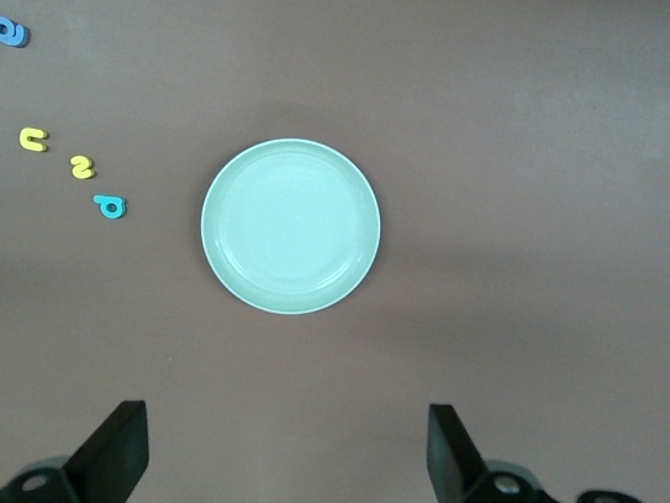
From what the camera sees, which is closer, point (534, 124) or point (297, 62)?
point (297, 62)

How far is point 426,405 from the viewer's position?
61.9 centimetres

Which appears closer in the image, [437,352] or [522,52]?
[522,52]

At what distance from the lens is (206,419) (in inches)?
23.75

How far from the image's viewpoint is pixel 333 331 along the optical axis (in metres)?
0.586

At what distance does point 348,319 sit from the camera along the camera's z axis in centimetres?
58.3

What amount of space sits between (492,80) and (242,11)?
0.924ft

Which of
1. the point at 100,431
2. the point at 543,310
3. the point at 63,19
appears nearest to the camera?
the point at 100,431

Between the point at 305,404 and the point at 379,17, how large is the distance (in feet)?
1.517

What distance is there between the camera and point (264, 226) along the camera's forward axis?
0.545m

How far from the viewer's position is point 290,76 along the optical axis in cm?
51.2

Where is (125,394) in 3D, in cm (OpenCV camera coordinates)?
(-26.1, 17.8, 58.9)

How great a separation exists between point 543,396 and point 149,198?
0.549 m

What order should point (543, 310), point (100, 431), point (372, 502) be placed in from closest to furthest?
point (100, 431)
point (543, 310)
point (372, 502)

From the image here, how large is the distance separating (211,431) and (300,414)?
115 millimetres

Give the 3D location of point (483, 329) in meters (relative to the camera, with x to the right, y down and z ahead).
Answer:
(0.183, 0.096, 0.599)

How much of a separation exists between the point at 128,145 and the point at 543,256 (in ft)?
1.638

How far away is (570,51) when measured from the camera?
0.525m

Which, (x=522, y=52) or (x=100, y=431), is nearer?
(x=100, y=431)

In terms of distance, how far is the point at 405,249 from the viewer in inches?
22.33

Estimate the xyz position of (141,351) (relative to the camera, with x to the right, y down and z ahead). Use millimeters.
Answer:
(-236, 122, 576)

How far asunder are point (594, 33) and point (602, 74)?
45 mm

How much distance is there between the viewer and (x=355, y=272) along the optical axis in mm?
552
